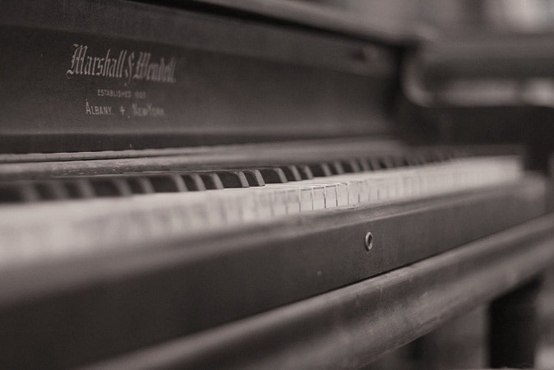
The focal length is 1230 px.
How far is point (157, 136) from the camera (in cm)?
198.3
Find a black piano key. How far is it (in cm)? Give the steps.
Position in the image: (110, 187)
Endpoints: (90, 183), (130, 189)
Apparent size = sqrt((130 - 90)^2 + (189 - 183)^2) = 40 px
Actual size: about 4.7 cm
Depth = focal length * actual size / apparent size = 1230 * 4.7 / 40 = 144.5 cm
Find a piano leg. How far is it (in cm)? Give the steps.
Position in the image: (514, 327)
Endpoints: (505, 367), (527, 283)
Apparent size = sqrt((527 - 505)^2 + (367 - 283)^2) = 87 px
Actual size: about 18.4 cm
Depth = focal length * actual size / apparent size = 1230 * 18.4 / 87 = 260.1 cm
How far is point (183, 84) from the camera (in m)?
2.074
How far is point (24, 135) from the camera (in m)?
1.721
